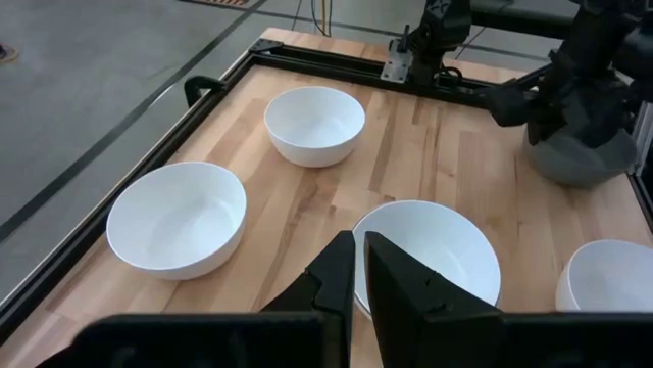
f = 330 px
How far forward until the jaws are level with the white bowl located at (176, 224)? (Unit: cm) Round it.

31cm.

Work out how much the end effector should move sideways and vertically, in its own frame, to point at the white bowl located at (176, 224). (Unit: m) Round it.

0.22m left; 0.15m down.

